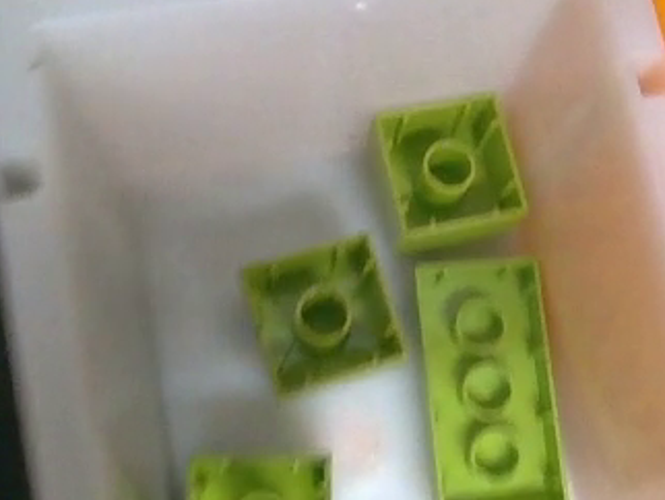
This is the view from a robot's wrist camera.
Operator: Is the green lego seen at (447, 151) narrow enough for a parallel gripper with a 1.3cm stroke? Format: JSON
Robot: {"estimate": false}
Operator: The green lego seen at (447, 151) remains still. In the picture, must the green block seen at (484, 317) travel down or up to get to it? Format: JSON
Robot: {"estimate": "up"}
